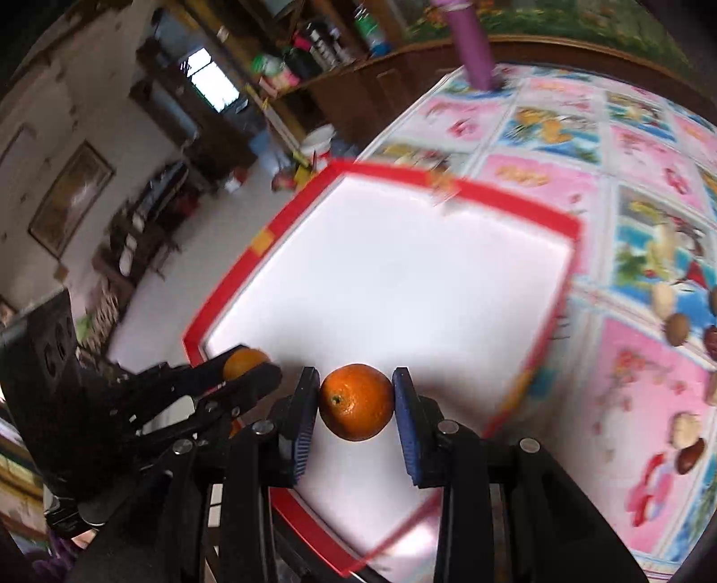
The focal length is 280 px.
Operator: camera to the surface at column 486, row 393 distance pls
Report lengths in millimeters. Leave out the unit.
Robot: 136
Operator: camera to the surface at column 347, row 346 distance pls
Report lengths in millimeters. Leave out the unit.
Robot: 189
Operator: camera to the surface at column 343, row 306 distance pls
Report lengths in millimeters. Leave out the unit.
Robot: 208
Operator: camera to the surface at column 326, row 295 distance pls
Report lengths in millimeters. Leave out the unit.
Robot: 220
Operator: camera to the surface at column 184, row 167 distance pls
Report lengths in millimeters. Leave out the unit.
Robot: 2638
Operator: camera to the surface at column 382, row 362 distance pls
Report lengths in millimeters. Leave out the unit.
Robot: 172
